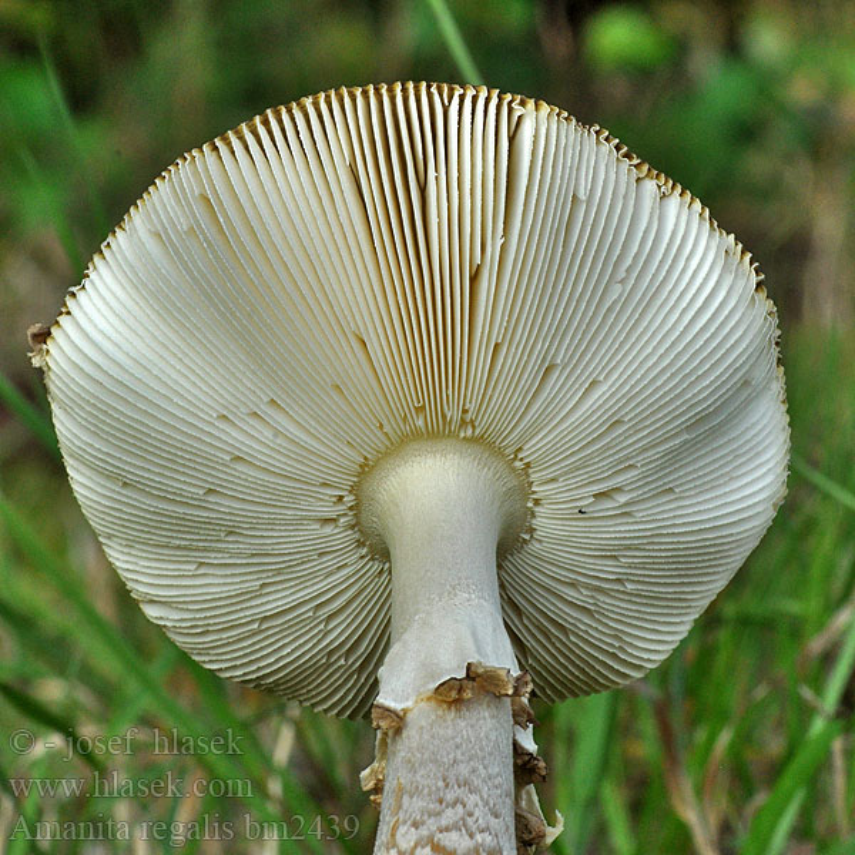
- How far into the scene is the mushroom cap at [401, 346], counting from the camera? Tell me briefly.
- About 24.1 cm.
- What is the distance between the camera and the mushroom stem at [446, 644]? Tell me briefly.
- Close to 23.2 cm.
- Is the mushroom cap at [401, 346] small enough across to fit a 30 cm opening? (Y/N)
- Y
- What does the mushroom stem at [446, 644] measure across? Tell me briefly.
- My estimate is 2.0 cm.
